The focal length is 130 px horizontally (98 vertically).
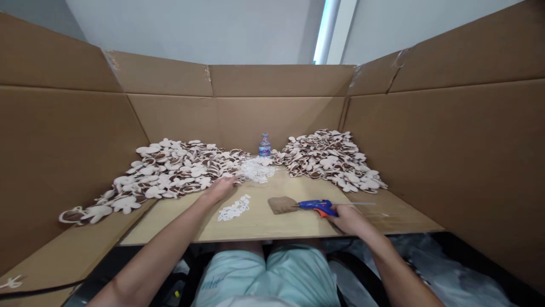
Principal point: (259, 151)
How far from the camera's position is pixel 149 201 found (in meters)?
0.444

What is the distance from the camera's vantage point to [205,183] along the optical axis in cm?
52.6

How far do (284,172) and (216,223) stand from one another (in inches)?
14.78

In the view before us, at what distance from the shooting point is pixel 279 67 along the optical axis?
2.081 ft

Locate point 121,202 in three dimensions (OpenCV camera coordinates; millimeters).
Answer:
(-422, 205, 408)

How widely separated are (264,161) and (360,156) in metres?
0.450

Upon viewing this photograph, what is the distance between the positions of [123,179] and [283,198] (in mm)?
577

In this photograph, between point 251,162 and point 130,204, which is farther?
point 251,162

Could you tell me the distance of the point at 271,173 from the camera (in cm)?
62.1

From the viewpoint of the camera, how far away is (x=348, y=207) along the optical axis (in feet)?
1.101

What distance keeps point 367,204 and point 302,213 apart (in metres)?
0.231

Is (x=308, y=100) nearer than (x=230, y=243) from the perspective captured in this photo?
No

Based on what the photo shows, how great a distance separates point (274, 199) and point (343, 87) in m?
0.803

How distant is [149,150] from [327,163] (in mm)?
797

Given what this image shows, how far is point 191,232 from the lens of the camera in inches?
12.16

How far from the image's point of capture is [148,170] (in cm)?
55.0

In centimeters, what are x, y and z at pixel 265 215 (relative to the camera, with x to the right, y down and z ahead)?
(1.4, 25.0, 39.7)

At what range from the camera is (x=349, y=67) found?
24.74 inches

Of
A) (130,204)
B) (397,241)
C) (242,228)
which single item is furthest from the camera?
(397,241)

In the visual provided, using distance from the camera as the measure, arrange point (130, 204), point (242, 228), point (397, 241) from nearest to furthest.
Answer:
point (242, 228)
point (130, 204)
point (397, 241)

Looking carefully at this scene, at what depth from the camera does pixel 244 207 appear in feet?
1.402

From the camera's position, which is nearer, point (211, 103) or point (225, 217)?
point (225, 217)

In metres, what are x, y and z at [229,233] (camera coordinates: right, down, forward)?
(-0.078, 0.277, 0.344)
